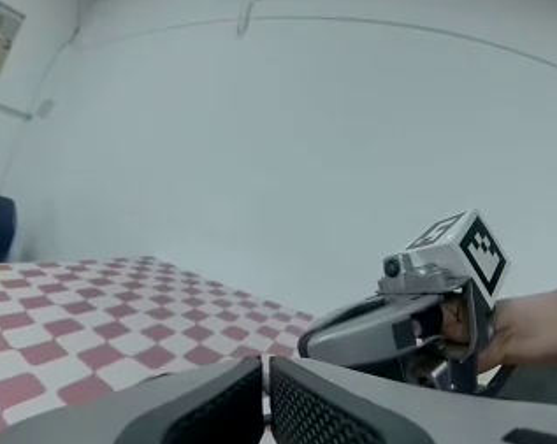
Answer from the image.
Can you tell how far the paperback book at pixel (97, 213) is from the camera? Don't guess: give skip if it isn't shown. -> skip
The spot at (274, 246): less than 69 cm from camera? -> Nope.
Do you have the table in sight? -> Yep.
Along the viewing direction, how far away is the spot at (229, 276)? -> 116.4 cm.
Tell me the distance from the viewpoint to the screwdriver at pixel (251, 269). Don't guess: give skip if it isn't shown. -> skip
